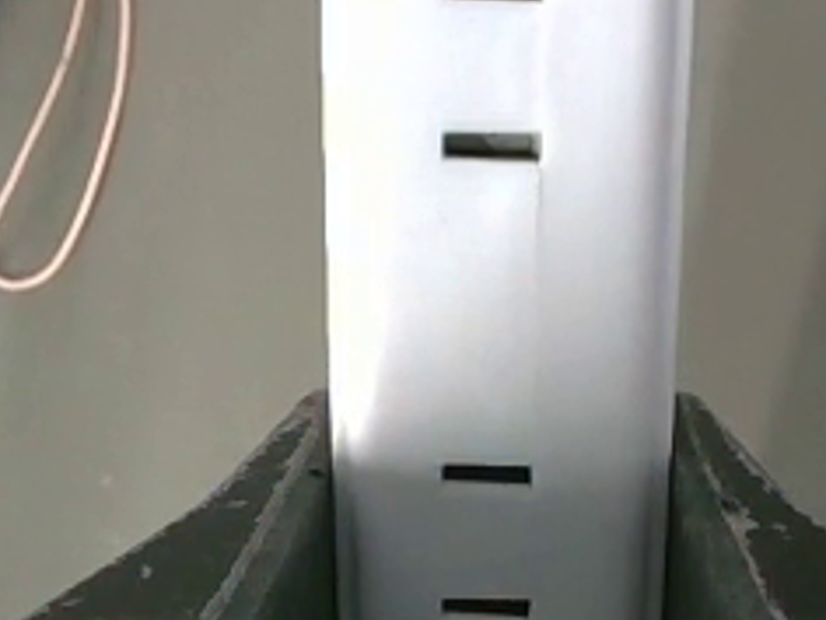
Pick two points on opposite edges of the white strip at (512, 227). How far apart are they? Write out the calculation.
Actual size ≈ 2.7 cm
Opposite edges: (330, 227), (677, 227)
Size in the image = 677 - 330 = 347 px
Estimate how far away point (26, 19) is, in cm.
54.3
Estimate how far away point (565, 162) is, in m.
0.106
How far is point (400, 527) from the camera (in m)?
0.115
